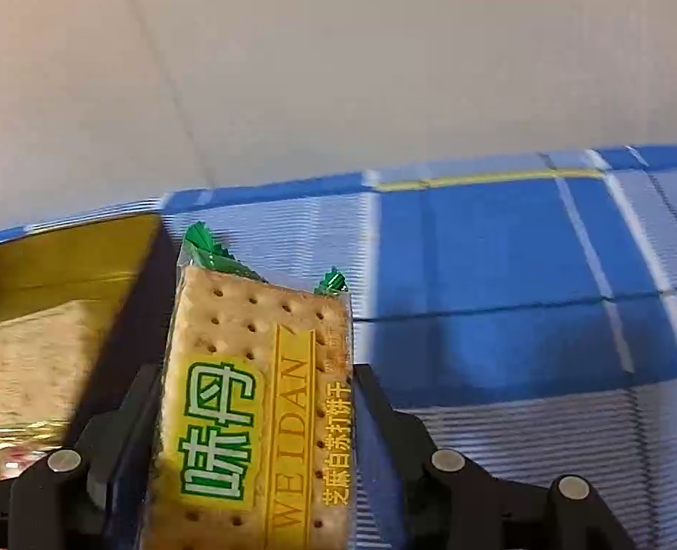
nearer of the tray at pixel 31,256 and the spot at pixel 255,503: the spot at pixel 255,503
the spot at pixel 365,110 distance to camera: 344 mm
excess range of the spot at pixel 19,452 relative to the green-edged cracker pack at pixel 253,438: 67 mm
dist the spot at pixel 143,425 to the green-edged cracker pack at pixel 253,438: 25 mm
